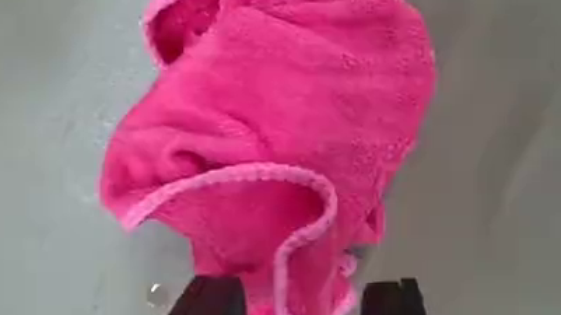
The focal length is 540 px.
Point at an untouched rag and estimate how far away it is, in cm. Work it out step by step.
Position in the image: (263, 146)
Endpoints: (116, 129), (382, 223)
Size in the image = √((382 − 116)² + (223 − 129)²) = 282 px
True size ≈ 9.5 cm
Distance = focal length × true size ÷ size in the image = 540 × 9.5 ÷ 282 = 18.2 cm
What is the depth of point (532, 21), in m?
0.205
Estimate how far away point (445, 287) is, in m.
0.226
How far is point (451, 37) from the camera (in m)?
0.204
